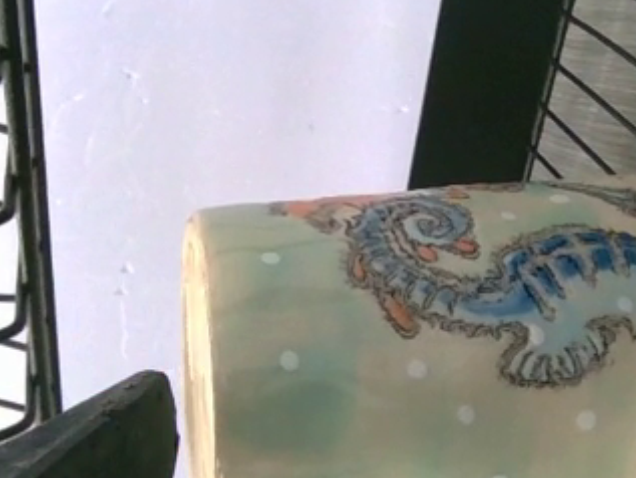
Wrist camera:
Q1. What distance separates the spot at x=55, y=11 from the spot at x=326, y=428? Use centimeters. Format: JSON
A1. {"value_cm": 41.0}

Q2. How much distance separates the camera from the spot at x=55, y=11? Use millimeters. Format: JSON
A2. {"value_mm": 508}

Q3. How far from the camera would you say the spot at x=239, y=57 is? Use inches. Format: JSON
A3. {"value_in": 21.1}

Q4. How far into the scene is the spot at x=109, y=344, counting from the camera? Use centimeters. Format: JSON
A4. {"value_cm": 56.8}

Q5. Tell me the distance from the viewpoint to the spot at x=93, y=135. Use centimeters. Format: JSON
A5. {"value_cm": 53.0}

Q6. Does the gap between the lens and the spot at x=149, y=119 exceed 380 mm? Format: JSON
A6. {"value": true}

